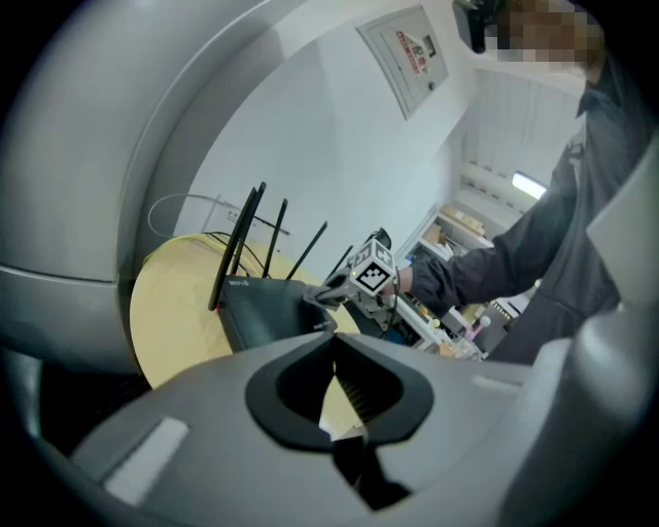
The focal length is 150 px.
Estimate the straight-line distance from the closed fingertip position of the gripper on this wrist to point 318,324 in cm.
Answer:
24.0

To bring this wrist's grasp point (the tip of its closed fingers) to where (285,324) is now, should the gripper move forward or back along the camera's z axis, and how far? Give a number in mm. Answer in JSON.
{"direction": "forward", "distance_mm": 155}

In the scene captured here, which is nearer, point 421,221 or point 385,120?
point 385,120

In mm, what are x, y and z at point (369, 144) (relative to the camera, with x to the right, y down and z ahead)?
(164, -512, 576)

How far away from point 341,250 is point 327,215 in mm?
255

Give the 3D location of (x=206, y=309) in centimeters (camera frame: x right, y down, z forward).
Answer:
(-21.4, 8.2, 21.8)

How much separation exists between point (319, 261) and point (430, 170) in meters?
1.517

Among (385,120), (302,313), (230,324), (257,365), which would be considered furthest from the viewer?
(385,120)

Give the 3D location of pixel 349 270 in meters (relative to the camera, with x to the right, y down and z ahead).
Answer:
(0.043, 0.021, 0.371)

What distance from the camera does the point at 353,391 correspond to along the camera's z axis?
8.4cm

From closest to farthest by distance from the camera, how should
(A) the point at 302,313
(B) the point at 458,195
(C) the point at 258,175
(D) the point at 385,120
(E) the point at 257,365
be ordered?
(E) the point at 257,365, (A) the point at 302,313, (C) the point at 258,175, (D) the point at 385,120, (B) the point at 458,195

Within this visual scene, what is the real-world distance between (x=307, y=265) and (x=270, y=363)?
0.748 metres

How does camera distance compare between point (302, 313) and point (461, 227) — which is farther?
point (461, 227)

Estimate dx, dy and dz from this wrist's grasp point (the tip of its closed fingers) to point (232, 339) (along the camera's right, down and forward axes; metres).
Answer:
(-0.156, 0.063, 0.085)

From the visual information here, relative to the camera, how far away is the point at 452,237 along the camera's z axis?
1.899 metres

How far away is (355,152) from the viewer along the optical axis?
571 mm

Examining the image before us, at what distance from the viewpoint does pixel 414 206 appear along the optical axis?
1493 millimetres

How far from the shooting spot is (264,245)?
0.580m

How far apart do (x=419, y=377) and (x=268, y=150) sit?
589 millimetres

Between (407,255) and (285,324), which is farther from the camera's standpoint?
(407,255)

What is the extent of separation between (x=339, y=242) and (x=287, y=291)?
0.534 m

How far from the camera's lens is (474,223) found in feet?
4.675

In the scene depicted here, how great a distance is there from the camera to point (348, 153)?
1.836 ft

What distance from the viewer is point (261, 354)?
0.071m

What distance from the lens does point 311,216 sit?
25.63 inches

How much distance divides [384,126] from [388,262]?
677 mm

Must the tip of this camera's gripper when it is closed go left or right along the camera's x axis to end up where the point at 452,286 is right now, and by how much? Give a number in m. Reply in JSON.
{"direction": "right", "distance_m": 0.252}
